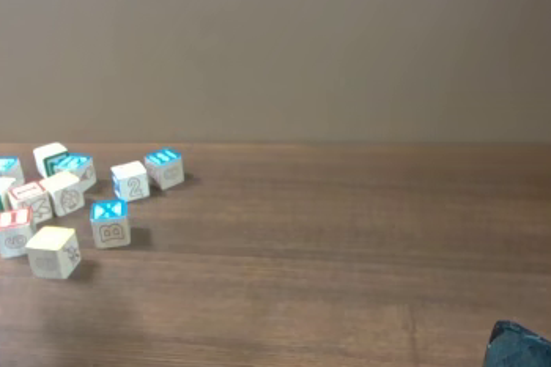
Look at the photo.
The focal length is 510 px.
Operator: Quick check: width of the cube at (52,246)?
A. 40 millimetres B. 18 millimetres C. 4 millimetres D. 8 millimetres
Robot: A.
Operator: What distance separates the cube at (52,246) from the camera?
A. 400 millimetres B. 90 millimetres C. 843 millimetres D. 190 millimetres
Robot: A.
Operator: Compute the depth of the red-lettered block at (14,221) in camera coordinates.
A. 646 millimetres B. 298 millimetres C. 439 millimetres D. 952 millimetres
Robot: C.
